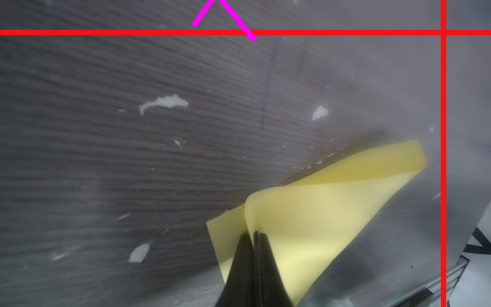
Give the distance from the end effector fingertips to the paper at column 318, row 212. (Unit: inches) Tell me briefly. The distance separating the paper at column 318, row 212 from the fingertips is 2 in.
